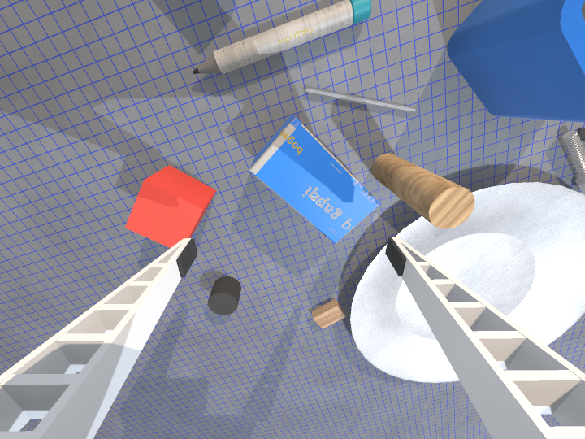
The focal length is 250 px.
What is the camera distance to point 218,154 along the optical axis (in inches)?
7.14

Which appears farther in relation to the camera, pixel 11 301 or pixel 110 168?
pixel 11 301

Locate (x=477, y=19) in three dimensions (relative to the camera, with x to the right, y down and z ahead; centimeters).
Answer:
(10.5, -11.4, 14.1)

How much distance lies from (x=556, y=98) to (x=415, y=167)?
7.1 centimetres

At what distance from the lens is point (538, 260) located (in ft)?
0.77

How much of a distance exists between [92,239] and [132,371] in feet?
0.56

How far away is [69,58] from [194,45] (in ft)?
0.25

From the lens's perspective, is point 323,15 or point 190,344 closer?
point 323,15

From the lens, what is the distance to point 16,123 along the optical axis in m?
0.17

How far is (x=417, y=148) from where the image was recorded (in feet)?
0.61

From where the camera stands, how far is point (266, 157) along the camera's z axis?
14.5 centimetres

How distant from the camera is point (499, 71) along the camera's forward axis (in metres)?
0.14

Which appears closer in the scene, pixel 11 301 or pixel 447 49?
pixel 447 49

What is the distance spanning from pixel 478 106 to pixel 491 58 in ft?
0.15

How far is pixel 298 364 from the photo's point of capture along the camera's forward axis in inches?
11.36

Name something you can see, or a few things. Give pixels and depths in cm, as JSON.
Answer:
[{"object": "marker", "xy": [287, 36], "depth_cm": 14.3}, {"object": "block", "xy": [328, 314], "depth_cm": 24.3}, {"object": "box", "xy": [312, 180], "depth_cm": 15.2}, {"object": "cube", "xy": [169, 206], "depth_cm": 15.7}, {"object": "cylinder", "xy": [425, 191], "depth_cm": 12.4}, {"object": "cap", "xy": [224, 296], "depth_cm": 21.1}]

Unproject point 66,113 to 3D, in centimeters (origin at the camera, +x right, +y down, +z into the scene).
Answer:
(-15.1, -7.1, 16.5)

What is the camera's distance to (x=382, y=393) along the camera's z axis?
32.3cm
